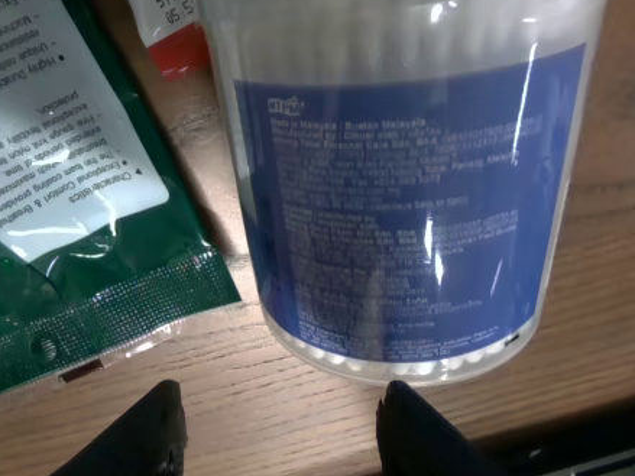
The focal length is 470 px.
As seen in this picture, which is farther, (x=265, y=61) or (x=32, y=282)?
(x=32, y=282)

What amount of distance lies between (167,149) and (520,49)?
0.335 ft

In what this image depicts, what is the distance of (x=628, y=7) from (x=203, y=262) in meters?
0.156

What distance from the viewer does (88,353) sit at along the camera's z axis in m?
0.154

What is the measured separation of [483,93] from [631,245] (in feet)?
0.536

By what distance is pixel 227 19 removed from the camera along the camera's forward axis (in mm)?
79

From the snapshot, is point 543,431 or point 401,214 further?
point 543,431

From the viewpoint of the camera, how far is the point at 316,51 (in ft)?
0.236

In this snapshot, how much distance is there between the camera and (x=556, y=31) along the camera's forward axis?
73 millimetres

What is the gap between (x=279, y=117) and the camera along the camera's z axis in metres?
0.080

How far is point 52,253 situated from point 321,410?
0.127 metres

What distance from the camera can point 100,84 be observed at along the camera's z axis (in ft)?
0.391

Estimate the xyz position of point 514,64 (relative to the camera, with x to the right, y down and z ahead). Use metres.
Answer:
(0.029, -0.026, 0.073)

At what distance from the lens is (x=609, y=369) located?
232mm

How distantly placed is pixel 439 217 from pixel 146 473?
2.50 inches

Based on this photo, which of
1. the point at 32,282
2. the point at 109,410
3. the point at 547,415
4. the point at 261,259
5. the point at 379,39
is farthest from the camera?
the point at 547,415

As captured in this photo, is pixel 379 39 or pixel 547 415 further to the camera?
pixel 547 415

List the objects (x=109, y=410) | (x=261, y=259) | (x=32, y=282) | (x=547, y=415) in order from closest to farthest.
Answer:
(x=261, y=259)
(x=32, y=282)
(x=109, y=410)
(x=547, y=415)

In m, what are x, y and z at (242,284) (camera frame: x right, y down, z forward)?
(-0.027, 0.017, 0.167)

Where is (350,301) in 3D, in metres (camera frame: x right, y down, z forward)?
(0.006, 0.013, 0.094)

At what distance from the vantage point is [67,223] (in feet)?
0.435

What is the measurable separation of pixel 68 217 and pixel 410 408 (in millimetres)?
108

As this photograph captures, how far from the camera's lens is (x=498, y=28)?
70 mm
